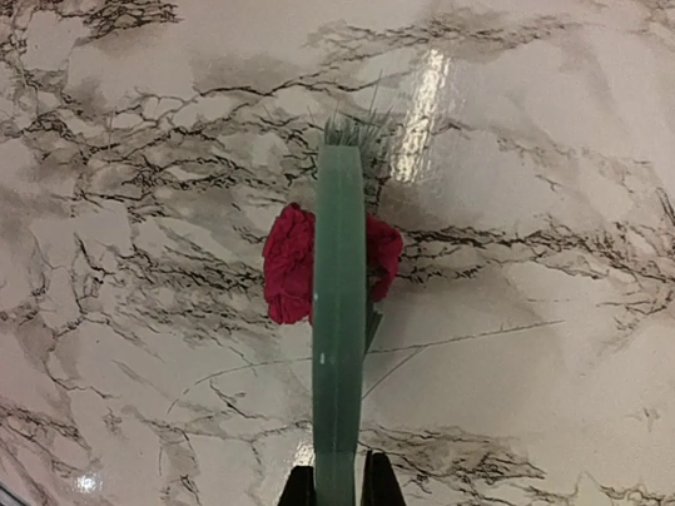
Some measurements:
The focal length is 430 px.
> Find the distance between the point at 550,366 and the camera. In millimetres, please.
185
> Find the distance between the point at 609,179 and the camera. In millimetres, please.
172
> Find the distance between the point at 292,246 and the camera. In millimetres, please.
188
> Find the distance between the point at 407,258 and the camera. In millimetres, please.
190
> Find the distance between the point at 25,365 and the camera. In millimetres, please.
236
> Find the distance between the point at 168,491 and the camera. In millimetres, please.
228
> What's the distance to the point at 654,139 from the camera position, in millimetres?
165
